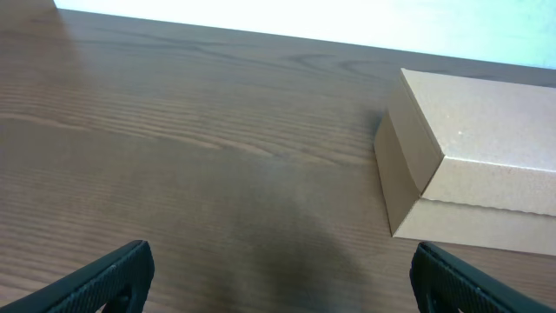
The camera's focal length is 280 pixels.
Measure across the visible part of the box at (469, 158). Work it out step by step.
Real size: about 15.7 cm
Opposite edges: (460, 242), (478, 79)
Size in pixels = sqrt((478 - 460)^2 + (242 - 79)^2) = 164 px
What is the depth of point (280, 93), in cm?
41.9
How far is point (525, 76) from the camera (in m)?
0.53
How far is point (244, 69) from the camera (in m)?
0.46
